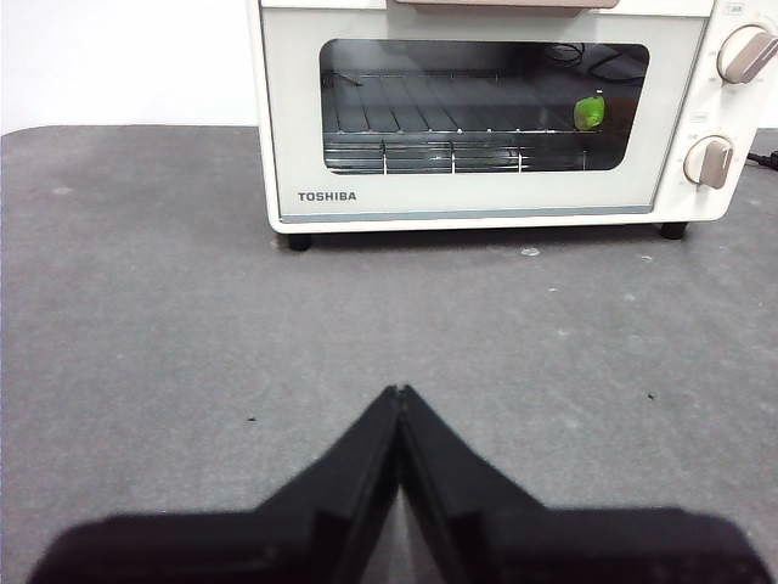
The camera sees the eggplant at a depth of 39.7 cm.
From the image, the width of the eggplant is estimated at 2.2 cm.
